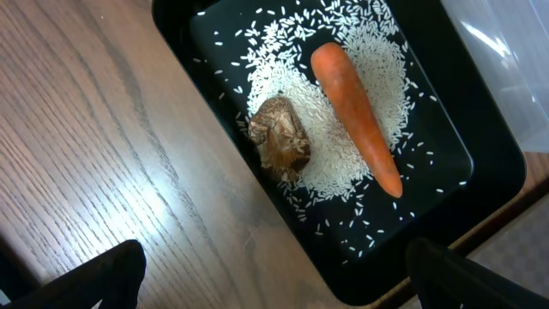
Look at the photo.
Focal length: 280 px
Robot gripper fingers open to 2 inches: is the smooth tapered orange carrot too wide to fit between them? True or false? False
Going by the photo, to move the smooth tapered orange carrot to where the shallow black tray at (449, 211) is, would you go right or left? Right
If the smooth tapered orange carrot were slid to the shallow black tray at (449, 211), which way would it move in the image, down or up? Down
